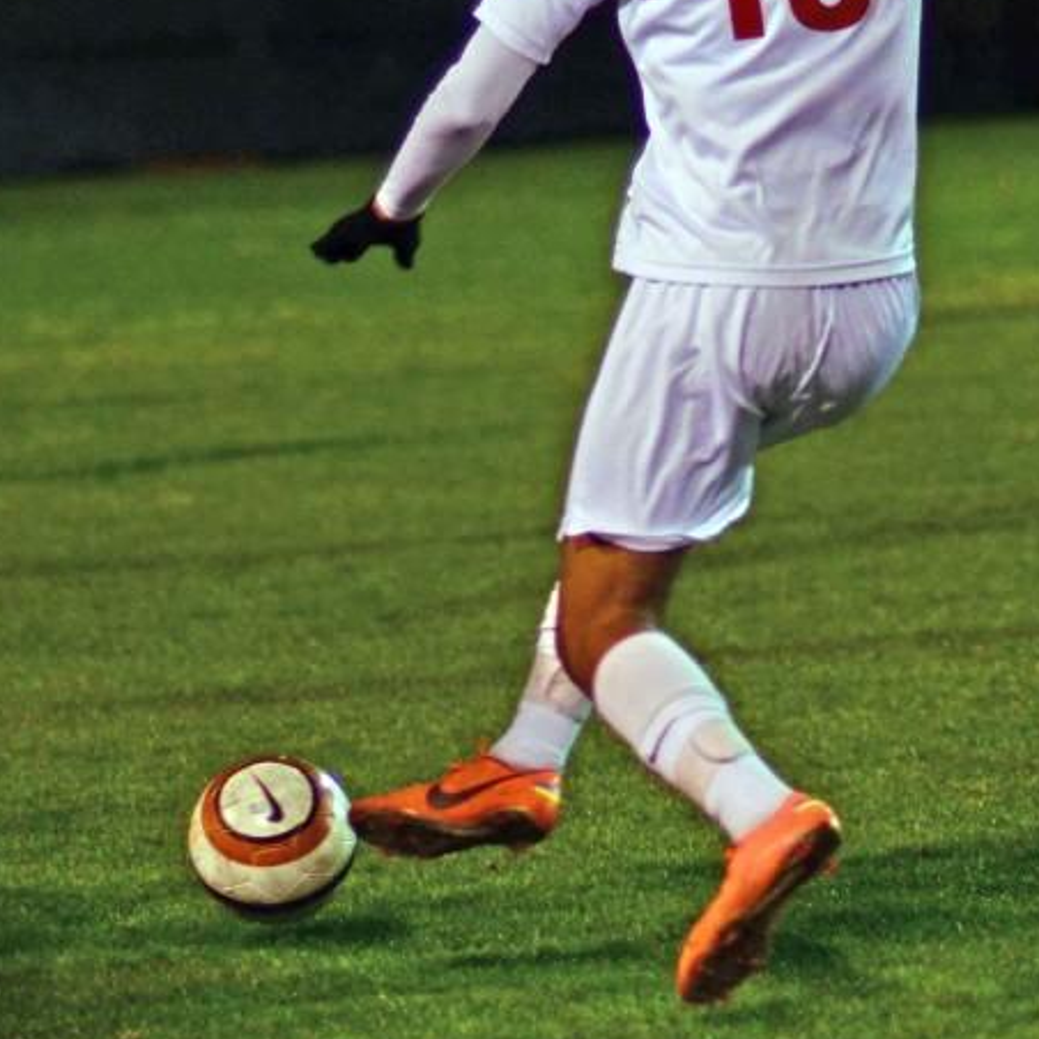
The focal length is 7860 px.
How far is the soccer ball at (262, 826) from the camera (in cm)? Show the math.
Edges: (185, 839), (358, 839)
Actual size ~ 26.8 cm
Size in the image = 358 - 185 = 173 px
Depth = focal length * actual size / size in the image = 7860 * 26.8 / 173 = 1217.6 cm
